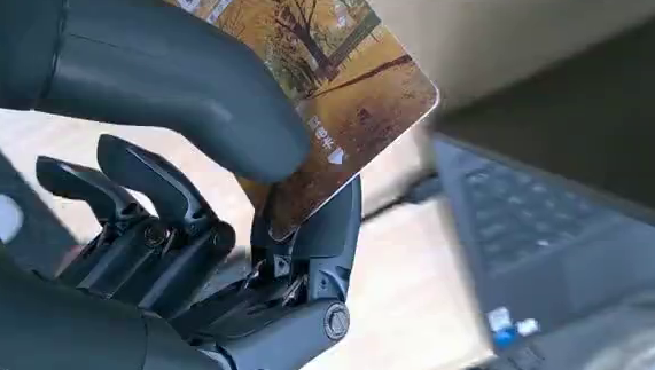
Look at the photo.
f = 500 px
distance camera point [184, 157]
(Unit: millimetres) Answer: about 320 millimetres
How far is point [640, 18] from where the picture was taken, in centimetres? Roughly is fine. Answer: about 33 centimetres
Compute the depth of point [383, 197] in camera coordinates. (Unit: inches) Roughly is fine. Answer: about 14 inches
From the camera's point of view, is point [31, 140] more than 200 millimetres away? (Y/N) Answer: Y
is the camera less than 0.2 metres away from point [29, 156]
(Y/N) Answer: N
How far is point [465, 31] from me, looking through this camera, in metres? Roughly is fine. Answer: about 0.31 metres
